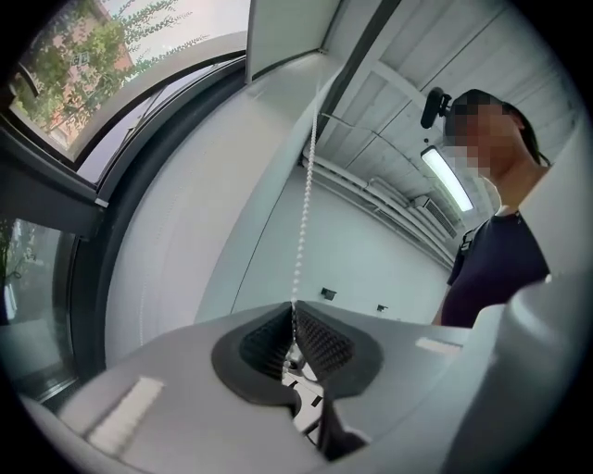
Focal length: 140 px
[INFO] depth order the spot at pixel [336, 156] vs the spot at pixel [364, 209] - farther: the spot at pixel [364, 209]
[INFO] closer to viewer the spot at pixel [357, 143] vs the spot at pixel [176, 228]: the spot at pixel [176, 228]
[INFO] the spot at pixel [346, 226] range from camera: 2.09 m
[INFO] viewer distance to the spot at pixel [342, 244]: 2.02 m
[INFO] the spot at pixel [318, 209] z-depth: 2.02 m
